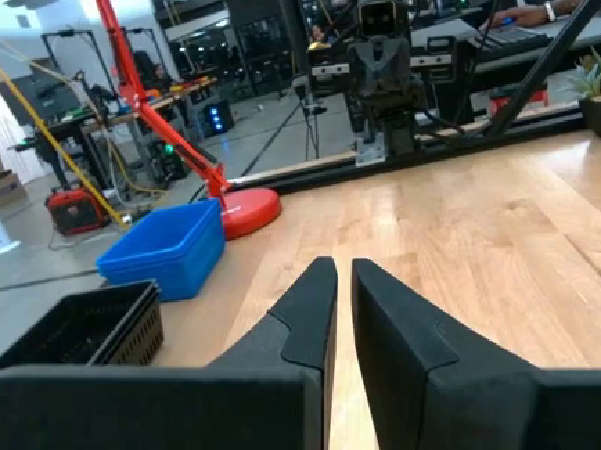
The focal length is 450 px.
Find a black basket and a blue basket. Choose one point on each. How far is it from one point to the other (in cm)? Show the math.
Black basket: at (87, 333), depth ≈ 46.4 cm
Blue basket: at (173, 227), depth ≈ 63.6 cm
Gap in the image plane ≈ 11.0 cm
Depth gap = 63.6 - 46.4 = 17.2 cm
Total distance = √(gap in the image plane² + depth gap²) = √(11.0² + 17.2²) = 20.4 cm
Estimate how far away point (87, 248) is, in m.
3.455
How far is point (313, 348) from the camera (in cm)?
6.5
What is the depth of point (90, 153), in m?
3.968
